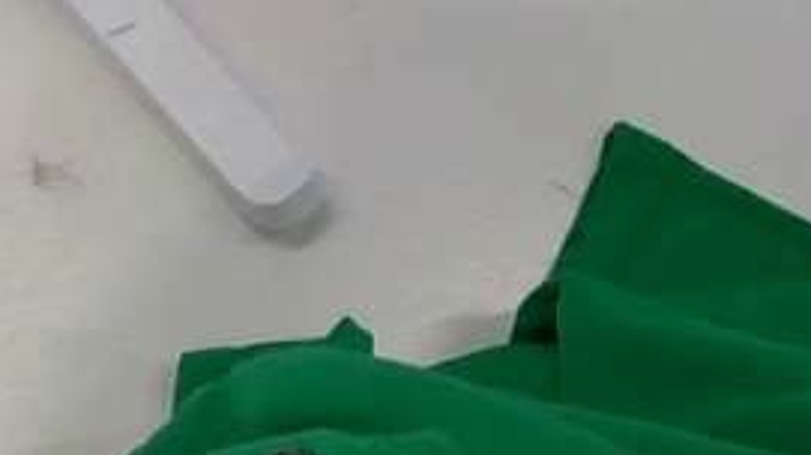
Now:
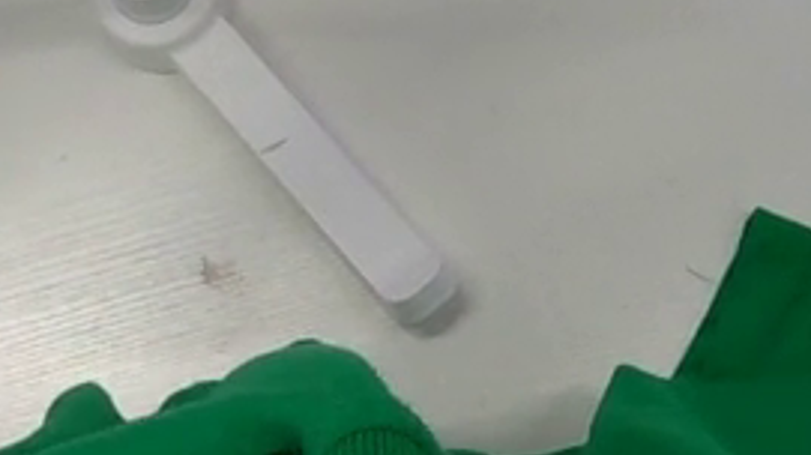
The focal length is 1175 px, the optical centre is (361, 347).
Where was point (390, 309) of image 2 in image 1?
[253, 216]
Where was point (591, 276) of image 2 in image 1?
[458, 188]
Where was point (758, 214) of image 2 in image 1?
[619, 127]
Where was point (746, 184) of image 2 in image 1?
[594, 99]
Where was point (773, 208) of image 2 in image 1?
[633, 122]
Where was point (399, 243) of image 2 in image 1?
[264, 144]
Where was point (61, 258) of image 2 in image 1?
out of view
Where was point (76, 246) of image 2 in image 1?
out of view
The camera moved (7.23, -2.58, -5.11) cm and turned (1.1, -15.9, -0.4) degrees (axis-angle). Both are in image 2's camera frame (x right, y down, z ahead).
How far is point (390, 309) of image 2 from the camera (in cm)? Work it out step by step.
In image 1: (253, 216)
Lens distortion: small
Corrected for the turn = (253, 216) rotated by (-1.1, 15.9, 0.4) degrees = (583, 238)
Shift in x = 583 − 390 = 193 px
Pixels from centre = 583 − 361 = 222 px
Depth = (focal length × move right − pixels from centre × move ahead) / shift = (1175 × 7.23 − 222 × (-5.11)) / 193 = (8495.25 − (-1134.42)) / 193 = 9629.67 / 193 = 49.9 cm
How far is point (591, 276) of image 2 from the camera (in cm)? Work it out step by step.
In image 1: (458, 188)
Lens distortion: small
Corrected for the turn = (458, 188) rotated by (-1.1, 15.9, 0.4) degrees = (804, 203)
Shift in x = 804 − 591 = 213 px
Pixels from centre = 804 − 361 = 443 px
Depth = (focal length × move right − pixels from centre × move ahead) / shift = (1175 × 7.23 − 443 × (-5.11)) / 213 = (8495.25 − (-2263.73)) / 213 = 10758.98 / 213 = 50.5 cm
